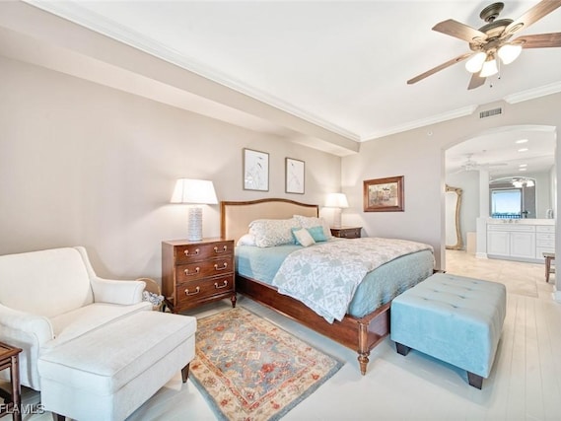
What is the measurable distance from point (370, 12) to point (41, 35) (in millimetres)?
2563

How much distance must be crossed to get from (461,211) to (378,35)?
7586mm

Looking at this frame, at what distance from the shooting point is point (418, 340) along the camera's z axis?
184 cm

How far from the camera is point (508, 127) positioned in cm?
334

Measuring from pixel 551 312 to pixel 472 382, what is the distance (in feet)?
7.31

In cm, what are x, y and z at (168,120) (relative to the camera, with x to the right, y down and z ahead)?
(-138, -111, 302)

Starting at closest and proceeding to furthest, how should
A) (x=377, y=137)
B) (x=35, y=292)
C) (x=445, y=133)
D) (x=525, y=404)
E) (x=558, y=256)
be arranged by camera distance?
(x=525, y=404) < (x=35, y=292) < (x=558, y=256) < (x=445, y=133) < (x=377, y=137)

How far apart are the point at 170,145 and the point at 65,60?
3.68ft

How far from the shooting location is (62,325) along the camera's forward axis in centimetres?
167

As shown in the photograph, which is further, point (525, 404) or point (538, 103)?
point (538, 103)

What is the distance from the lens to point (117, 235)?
2.66 m

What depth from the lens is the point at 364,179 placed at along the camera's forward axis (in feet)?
16.6

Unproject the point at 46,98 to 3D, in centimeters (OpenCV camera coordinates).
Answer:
(-211, -102, 228)

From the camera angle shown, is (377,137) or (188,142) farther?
(377,137)

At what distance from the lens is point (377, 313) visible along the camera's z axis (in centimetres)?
194

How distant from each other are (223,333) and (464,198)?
8.47m

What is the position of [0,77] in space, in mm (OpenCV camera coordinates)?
(-2295, -1097, 2086)

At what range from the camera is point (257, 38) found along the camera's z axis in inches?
88.9

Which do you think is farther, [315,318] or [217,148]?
[217,148]

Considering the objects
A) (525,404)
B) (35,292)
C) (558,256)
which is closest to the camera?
(525,404)

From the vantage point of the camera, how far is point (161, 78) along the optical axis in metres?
2.49

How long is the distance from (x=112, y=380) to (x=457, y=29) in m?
3.06

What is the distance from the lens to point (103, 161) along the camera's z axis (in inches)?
101
